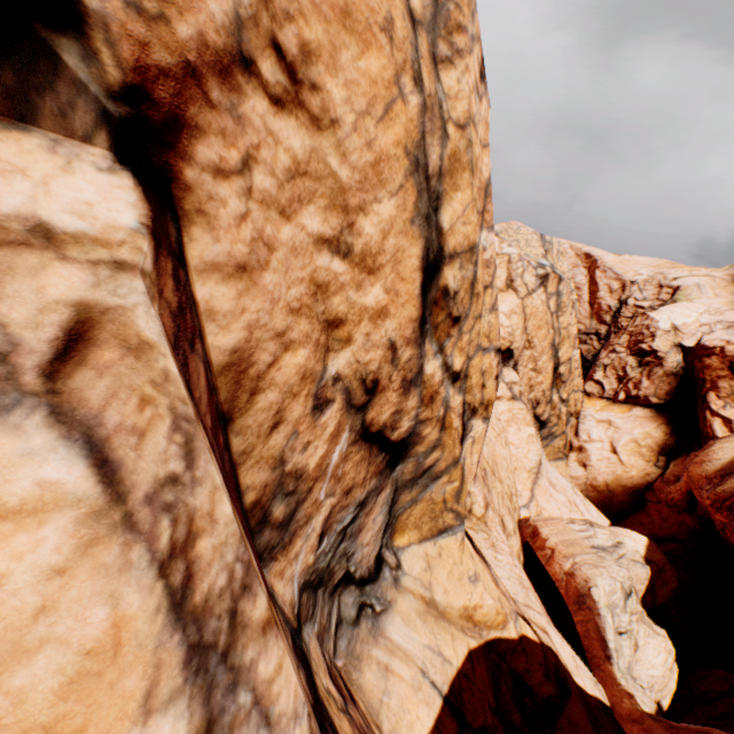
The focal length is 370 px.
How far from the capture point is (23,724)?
1.50 m

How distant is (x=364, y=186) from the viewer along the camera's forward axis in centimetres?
570

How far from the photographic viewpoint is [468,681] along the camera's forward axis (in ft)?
28.8

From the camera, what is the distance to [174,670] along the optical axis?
195cm

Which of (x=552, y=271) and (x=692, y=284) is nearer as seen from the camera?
(x=552, y=271)

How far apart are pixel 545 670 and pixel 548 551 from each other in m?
7.75

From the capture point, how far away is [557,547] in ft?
55.1

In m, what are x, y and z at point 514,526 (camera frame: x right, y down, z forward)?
(7.28, 7.90, 18.12)

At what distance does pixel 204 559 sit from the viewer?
2.33 meters

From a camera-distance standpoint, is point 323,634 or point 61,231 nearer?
point 61,231

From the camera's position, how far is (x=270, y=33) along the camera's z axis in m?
4.04

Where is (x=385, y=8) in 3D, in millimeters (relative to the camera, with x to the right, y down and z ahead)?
(275, -5207, 5332)

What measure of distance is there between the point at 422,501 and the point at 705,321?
3964cm

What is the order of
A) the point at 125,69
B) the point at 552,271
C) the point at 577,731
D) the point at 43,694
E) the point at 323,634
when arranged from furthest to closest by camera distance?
the point at 552,271 → the point at 577,731 → the point at 323,634 → the point at 125,69 → the point at 43,694

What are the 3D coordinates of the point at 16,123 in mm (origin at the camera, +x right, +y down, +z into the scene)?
(-2614, -1818, 2738)

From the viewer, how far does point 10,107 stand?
269 centimetres

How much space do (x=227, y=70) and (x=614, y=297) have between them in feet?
164

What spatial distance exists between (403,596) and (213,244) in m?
9.61

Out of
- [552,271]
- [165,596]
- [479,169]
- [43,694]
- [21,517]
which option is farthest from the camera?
[552,271]

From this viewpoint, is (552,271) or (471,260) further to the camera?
(552,271)

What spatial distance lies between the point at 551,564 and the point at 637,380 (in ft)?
85.7

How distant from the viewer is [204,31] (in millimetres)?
3391

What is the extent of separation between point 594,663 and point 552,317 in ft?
76.6
